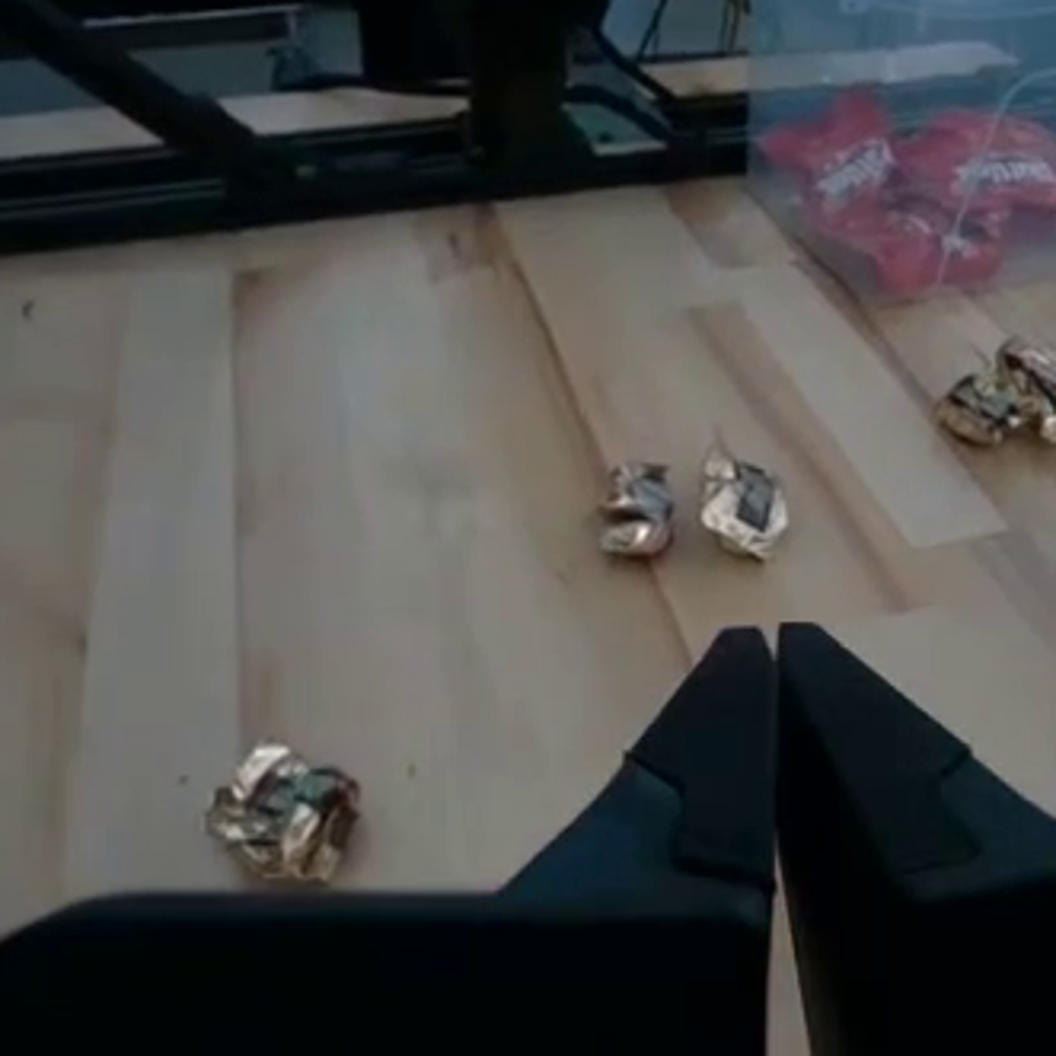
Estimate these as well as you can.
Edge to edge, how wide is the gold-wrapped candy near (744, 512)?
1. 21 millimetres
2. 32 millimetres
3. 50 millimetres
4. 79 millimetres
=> 2
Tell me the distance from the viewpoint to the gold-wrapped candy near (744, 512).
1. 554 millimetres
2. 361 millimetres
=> 2
